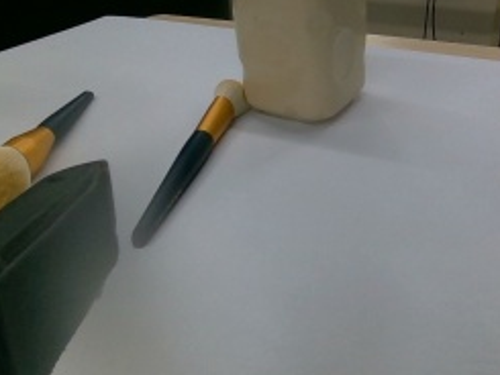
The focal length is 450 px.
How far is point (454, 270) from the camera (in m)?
0.205
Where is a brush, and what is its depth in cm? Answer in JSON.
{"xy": [227, 106], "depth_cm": 33.9}
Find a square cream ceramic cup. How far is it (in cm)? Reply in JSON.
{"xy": [301, 3], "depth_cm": 28.5}
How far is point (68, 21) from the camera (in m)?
1.307
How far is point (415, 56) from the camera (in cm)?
44.4
